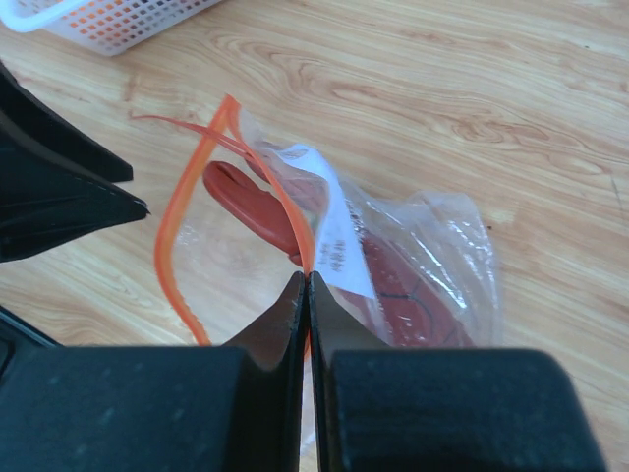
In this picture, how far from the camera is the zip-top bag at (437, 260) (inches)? 12.7 in, roughly.
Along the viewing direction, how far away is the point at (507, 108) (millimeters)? Close to 349 mm.
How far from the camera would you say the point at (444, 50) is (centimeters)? Maybe 37.2 cm.
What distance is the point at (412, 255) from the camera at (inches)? About 12.6 in from the camera.
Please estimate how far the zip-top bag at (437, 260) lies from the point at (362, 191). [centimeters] Looks like 9.4 cm.
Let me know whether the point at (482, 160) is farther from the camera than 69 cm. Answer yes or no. no
